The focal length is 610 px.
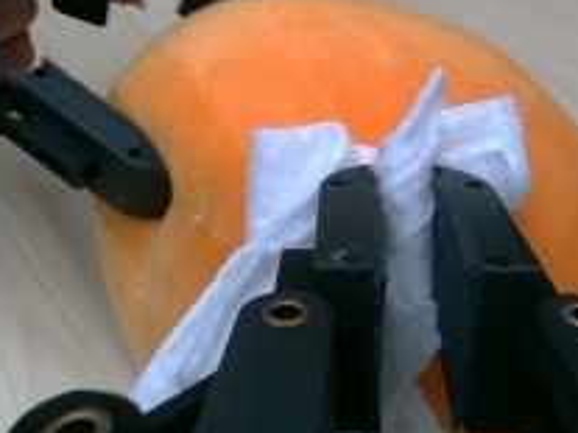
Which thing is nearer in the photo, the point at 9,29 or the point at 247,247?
the point at 247,247

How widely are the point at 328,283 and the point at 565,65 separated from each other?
0.312 meters

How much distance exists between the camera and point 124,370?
0.716 ft

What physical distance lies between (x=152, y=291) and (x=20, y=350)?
4.50 inches

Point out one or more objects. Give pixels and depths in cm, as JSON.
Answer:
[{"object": "white wipe", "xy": [308, 163], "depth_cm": 10.3}]

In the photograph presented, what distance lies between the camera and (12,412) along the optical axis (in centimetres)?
21.1

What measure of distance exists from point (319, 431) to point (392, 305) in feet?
0.136

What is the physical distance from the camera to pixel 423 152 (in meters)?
0.103

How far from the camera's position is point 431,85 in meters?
0.115

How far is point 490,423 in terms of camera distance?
0.073 m

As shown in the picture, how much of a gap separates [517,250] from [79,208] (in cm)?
23.0

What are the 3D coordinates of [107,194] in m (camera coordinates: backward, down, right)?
(-0.144, -0.005, -0.042)

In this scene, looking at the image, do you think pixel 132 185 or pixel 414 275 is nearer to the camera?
pixel 414 275

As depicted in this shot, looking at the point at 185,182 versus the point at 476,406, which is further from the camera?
the point at 185,182

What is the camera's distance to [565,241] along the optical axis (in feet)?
0.366

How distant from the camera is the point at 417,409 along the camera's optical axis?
0.287 feet

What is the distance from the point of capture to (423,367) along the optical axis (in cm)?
8.9

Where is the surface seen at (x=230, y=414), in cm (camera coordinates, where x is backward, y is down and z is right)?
(-5.5, 1.7, -0.5)
